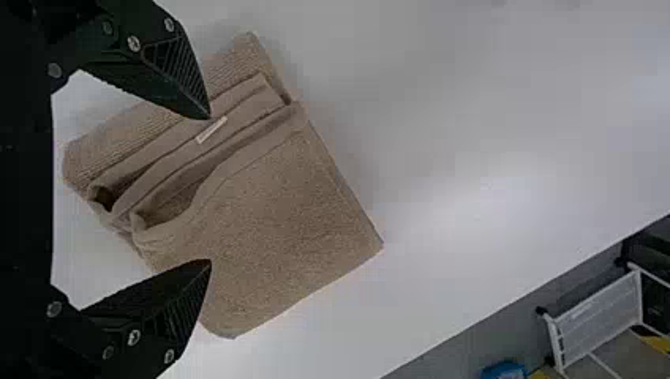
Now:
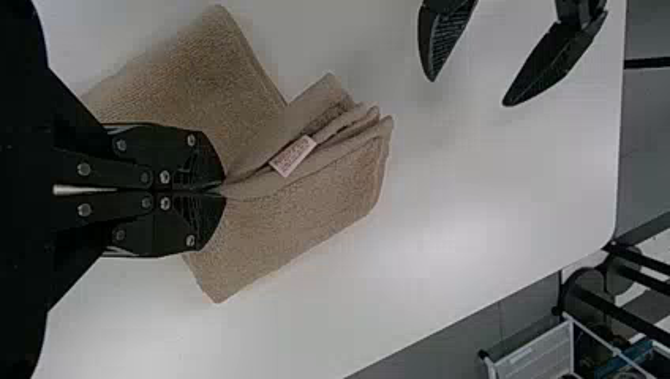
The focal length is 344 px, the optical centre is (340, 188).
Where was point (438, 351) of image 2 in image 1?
hidden
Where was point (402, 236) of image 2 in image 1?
[465, 210]
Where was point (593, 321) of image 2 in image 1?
[664, 269]
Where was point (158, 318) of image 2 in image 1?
hidden
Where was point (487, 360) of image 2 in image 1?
[546, 316]
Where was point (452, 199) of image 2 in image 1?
[519, 164]
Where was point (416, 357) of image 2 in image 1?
hidden
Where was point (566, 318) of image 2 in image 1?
[632, 268]
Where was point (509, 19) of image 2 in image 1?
out of view
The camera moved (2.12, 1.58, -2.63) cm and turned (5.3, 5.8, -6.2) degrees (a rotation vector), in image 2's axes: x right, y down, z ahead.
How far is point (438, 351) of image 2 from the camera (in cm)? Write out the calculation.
In image 1: hidden, so can't triangulate
Estimated depth ≈ 167.4 cm
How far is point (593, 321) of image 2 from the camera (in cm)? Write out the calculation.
In image 1: (664, 269)
Lens distortion: small
Corrected for the turn = (664, 269) rotated by (-5.3, -5.8, 6.2) degrees = (601, 326)
Parallax in x = 601 - 593 = 8 px, too small to triangulate
Estimated depth ≈ 202.0 cm
